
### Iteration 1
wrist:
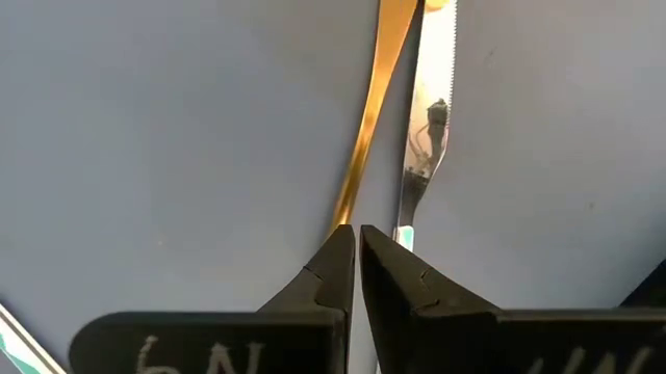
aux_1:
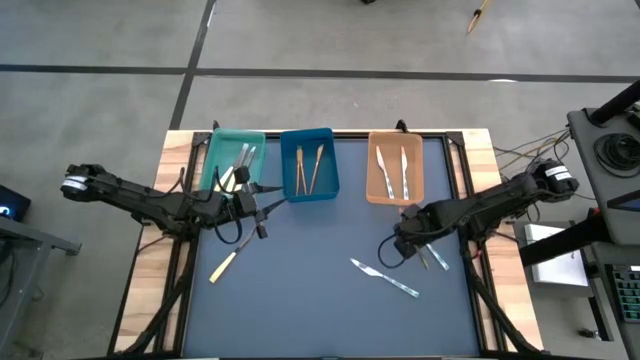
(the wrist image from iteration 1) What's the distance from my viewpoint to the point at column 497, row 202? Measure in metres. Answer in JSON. {"estimate_m": 0.146}
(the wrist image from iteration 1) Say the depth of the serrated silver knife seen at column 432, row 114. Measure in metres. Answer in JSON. {"estimate_m": 0.132}

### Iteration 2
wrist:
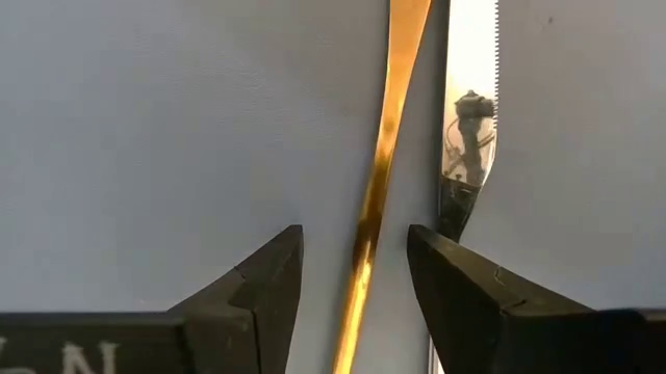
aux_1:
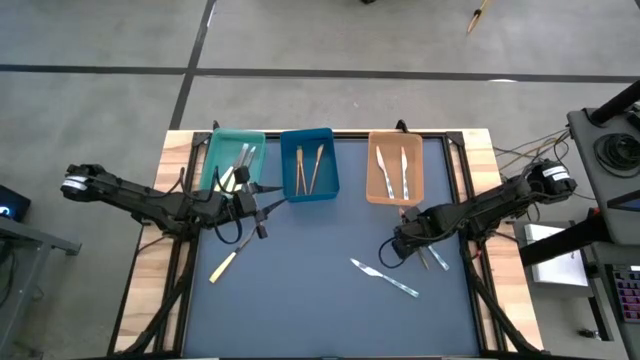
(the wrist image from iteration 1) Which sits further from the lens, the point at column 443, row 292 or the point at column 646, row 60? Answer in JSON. {"estimate": "point at column 646, row 60"}
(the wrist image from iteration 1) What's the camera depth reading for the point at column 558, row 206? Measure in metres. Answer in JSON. {"estimate_m": 0.147}
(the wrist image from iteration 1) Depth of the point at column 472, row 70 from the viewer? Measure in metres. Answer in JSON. {"estimate_m": 0.130}
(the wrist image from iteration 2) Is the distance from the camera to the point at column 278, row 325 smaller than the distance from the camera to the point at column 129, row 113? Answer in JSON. {"estimate": true}
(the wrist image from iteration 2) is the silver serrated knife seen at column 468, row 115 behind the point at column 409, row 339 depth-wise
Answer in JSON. {"estimate": false}
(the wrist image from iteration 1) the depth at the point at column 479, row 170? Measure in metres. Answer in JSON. {"estimate_m": 0.141}
